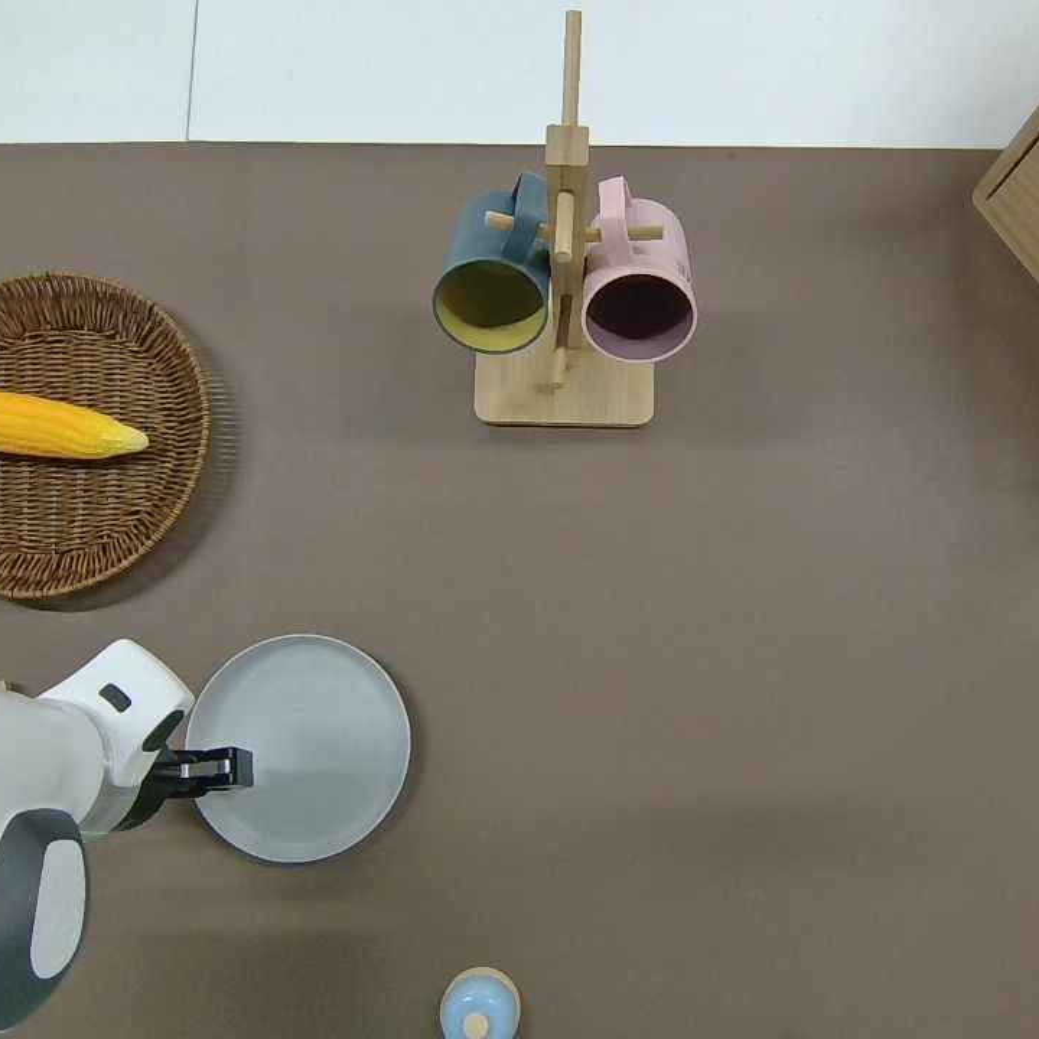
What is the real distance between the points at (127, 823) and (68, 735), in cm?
12.3
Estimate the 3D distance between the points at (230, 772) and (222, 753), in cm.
1.5
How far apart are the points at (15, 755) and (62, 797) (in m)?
0.06
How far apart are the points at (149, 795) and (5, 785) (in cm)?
16.4
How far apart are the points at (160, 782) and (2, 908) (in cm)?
18.4
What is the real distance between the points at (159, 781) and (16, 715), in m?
0.16
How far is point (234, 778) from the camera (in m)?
0.72
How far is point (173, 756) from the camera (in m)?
0.70
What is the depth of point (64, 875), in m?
0.53
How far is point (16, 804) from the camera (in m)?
0.52
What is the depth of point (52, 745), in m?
0.56
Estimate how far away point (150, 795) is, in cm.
67.2
